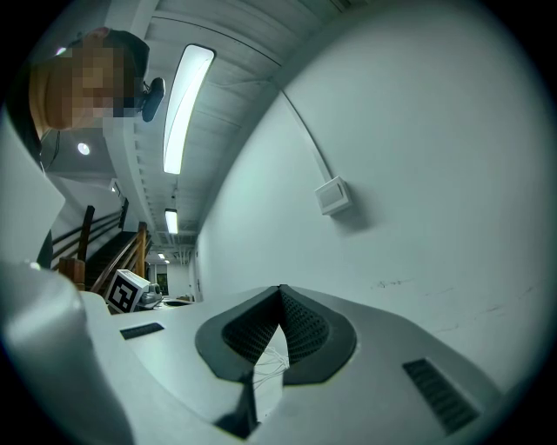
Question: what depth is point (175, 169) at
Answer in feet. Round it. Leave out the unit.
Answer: 4

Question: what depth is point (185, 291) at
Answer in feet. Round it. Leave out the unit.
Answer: 12

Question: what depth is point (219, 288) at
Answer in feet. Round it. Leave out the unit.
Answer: 4

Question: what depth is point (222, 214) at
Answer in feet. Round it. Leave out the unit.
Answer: 4

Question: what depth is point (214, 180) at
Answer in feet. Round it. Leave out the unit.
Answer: 6

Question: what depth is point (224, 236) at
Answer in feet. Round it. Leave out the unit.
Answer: 4

